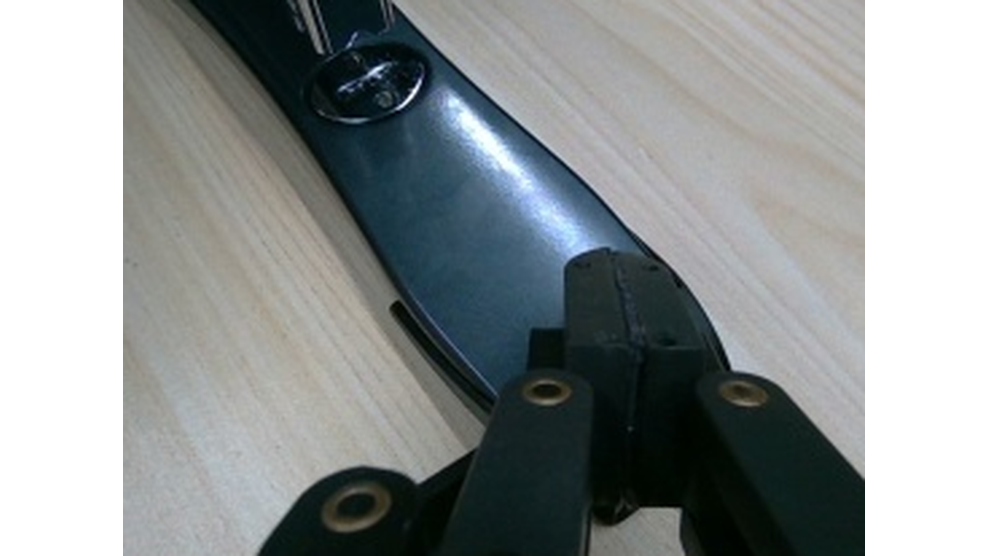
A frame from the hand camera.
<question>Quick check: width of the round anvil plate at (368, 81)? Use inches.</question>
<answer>About 1.0 inches</answer>
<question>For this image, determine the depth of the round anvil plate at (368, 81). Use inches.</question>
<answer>About 5.3 inches</answer>
